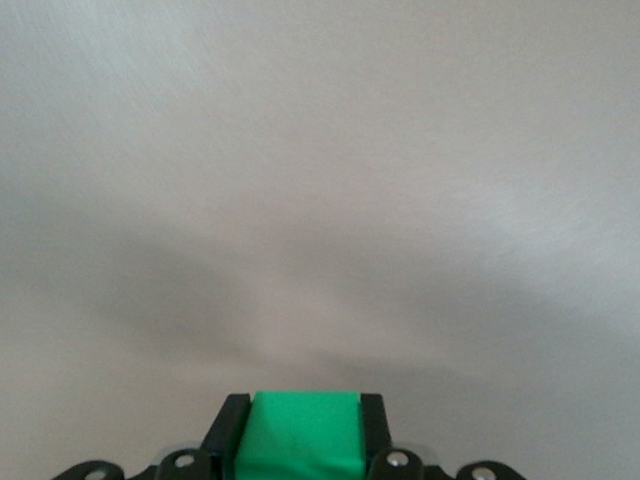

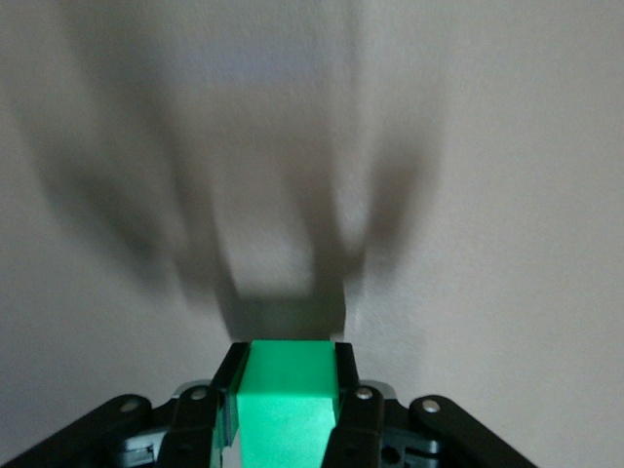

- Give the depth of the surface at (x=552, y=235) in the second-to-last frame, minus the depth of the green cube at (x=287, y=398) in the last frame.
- 108 millimeters
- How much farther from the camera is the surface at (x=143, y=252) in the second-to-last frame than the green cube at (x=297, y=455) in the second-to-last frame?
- 107 millimeters
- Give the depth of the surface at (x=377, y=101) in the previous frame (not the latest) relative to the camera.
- 220 millimeters
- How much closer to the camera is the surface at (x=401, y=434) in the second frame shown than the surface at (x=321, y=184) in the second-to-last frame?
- 121 millimeters
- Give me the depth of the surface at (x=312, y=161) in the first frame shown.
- 224 millimeters
